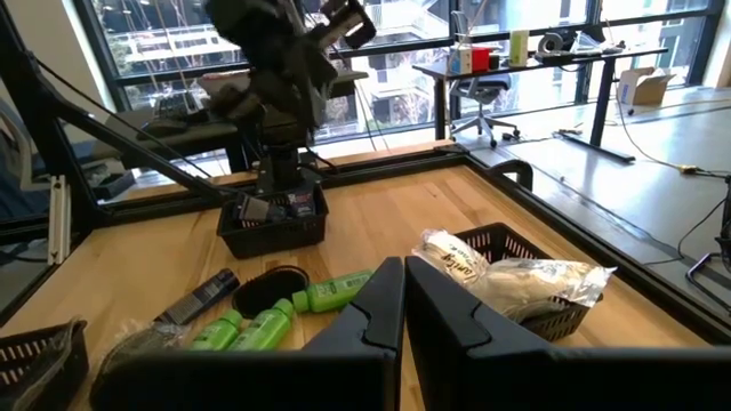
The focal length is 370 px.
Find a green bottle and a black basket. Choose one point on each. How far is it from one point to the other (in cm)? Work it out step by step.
Green bottle: pixel (267, 329), depth ≈ 36.9 cm
Black basket: pixel (21, 346), depth ≈ 34.7 cm
Difference across the image ≈ 22.7 cm
Depth difference = 36.9 − 34.7 = 2.2 cm
Total distance = √(difference across the image² + depth difference²) = √(22.7² + 2.2²) = 22.8 cm
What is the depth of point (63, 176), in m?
0.614
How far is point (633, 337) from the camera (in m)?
0.345
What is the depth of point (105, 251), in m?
0.584
